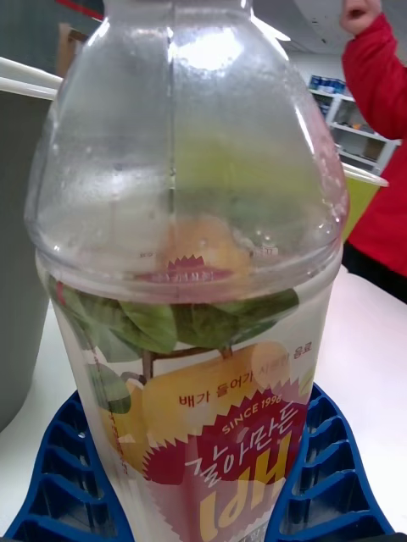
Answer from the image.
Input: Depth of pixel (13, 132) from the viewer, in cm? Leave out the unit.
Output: 12
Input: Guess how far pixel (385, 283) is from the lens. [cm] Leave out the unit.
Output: 74
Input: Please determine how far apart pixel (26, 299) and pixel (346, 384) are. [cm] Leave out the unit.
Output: 36
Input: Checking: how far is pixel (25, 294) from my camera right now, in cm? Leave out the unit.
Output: 19
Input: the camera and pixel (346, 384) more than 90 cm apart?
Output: no
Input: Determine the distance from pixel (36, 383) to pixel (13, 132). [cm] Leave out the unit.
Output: 23
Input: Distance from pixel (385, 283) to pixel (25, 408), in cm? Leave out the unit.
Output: 74
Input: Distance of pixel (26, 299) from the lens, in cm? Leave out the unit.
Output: 19
